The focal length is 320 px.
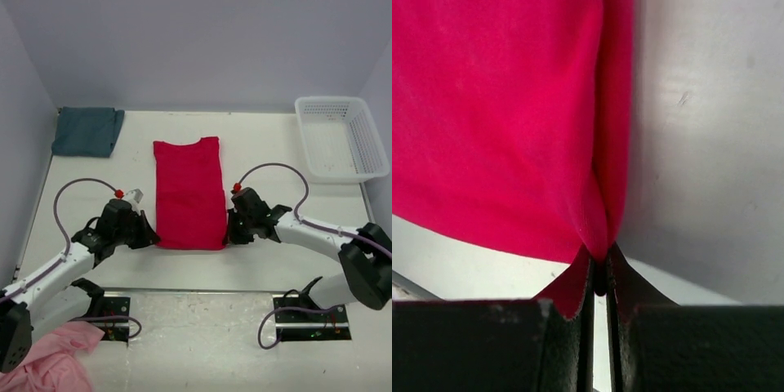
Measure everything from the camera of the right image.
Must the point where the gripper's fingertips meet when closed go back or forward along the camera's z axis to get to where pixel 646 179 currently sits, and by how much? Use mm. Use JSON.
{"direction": "back", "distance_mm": 27}

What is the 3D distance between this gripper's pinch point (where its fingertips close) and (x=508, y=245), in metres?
0.061

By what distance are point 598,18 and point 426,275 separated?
0.941 feet

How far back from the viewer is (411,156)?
0.630 feet

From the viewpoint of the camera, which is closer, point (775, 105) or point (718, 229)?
point (775, 105)

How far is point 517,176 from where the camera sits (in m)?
0.150

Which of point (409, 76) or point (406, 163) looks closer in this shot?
point (409, 76)

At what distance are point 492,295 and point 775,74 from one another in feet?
0.768

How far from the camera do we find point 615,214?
0.417 ft

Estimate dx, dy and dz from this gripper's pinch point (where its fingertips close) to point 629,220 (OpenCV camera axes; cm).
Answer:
(1.1, -1.0, -1.2)

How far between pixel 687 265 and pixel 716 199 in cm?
3.5

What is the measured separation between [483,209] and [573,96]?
3.88 inches

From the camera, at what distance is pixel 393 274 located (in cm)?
35.5

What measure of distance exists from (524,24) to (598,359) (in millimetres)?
199

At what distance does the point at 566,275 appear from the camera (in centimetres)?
10.2

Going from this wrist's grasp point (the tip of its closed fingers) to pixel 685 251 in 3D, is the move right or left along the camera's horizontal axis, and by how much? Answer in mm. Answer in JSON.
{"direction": "right", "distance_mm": 33}

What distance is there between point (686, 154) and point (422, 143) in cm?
14.3

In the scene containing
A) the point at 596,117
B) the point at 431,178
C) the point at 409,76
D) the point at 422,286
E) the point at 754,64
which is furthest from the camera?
the point at 422,286

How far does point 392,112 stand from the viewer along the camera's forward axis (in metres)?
0.181

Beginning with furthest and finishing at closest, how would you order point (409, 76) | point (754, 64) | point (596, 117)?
point (409, 76), point (596, 117), point (754, 64)

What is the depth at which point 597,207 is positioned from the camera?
123mm

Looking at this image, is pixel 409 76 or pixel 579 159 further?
pixel 409 76

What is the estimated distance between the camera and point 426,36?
0.439ft

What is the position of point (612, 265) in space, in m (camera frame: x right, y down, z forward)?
(0.009, 0.024, 0.111)

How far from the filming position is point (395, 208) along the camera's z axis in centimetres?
21.8

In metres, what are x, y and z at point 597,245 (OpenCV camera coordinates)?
(0.004, 0.019, 0.126)

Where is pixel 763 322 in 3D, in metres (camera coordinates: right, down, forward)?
(0.018, 0.013, 0.032)
